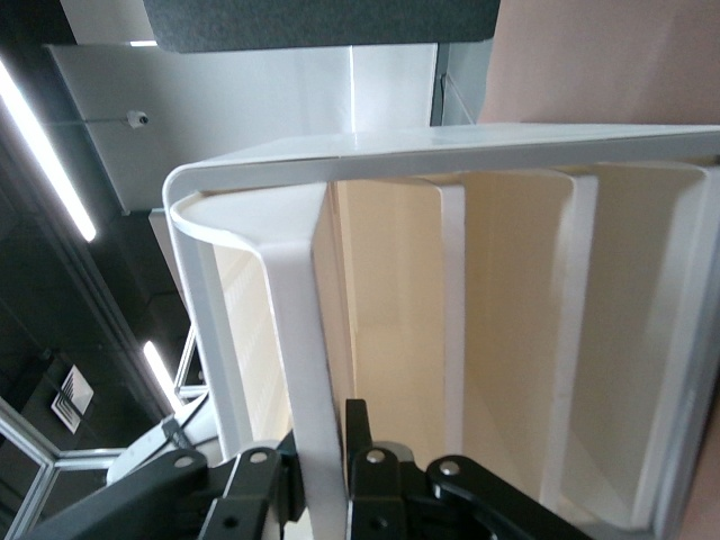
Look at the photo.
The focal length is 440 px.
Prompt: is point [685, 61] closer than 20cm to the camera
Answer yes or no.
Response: No

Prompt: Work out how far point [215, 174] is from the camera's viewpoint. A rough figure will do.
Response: 20cm

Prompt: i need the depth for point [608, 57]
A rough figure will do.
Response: 34cm

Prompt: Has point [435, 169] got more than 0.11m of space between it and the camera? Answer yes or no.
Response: Yes

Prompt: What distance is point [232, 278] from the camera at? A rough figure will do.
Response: 25cm

